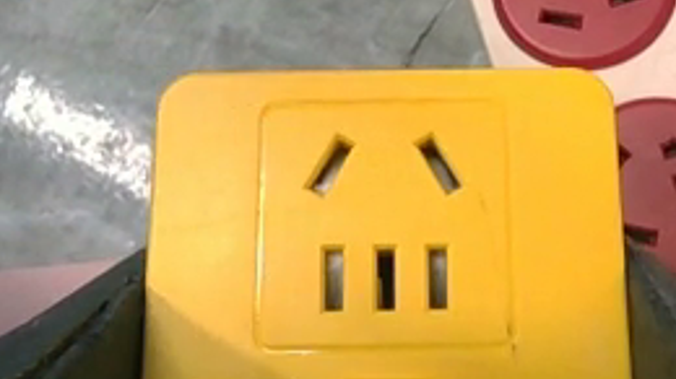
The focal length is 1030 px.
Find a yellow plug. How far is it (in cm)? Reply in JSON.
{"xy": [391, 349], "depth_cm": 11.9}
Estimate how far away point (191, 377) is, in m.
0.12
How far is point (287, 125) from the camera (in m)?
0.12
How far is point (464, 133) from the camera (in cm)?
12.5
